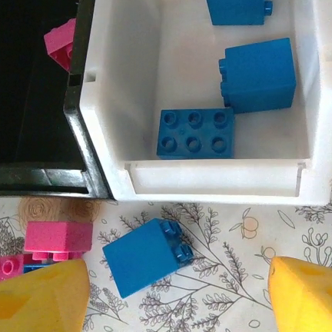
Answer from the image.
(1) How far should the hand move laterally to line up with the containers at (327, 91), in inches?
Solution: right by 2.4
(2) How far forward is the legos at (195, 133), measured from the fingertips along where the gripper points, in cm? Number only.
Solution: 11.0
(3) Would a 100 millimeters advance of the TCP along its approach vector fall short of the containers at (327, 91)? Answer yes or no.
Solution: No.
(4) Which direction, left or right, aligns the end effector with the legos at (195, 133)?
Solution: right
